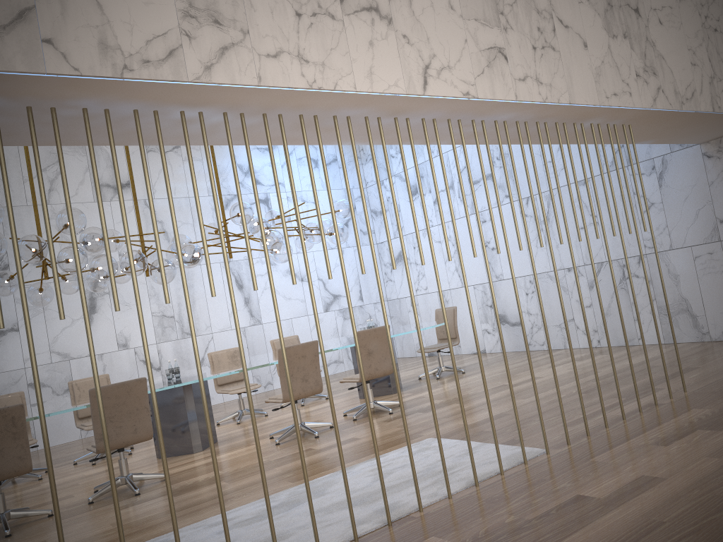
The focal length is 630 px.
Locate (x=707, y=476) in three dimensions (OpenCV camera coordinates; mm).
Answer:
(1926, 1145, 3482)

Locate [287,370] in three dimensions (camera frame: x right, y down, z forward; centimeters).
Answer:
(-40, 54, 339)

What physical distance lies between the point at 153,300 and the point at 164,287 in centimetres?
806

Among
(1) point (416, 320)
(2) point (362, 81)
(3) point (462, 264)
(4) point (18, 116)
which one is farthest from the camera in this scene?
(3) point (462, 264)

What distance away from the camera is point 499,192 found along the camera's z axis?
1062 centimetres

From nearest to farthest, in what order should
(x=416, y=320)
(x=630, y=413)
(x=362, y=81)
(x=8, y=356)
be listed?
1. (x=362, y=81)
2. (x=416, y=320)
3. (x=630, y=413)
4. (x=8, y=356)

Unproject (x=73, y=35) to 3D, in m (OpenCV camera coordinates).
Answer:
(-1.27, -1.03, 2.75)

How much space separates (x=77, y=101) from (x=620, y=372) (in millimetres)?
6195

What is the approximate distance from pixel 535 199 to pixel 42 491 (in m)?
7.84

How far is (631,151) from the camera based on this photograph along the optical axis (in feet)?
28.3

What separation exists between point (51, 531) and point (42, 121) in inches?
131

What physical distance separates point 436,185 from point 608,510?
2203 millimetres

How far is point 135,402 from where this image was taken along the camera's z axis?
566 centimetres

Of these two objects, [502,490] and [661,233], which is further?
[661,233]

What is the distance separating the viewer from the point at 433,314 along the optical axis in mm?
12367

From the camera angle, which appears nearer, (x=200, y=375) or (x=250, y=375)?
(x=200, y=375)

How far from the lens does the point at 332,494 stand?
14.3 feet

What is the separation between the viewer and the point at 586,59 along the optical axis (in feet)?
16.3

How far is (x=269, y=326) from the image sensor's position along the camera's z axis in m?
11.9

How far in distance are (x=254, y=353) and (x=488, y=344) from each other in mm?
4294

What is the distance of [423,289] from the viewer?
1252cm

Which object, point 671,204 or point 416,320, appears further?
point 671,204

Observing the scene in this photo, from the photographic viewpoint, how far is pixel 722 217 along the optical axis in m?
7.77
